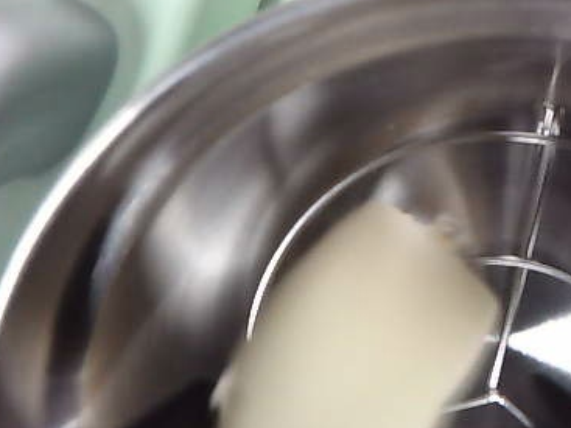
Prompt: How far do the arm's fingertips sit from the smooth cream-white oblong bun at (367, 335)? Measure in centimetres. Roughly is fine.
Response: 2 cm.

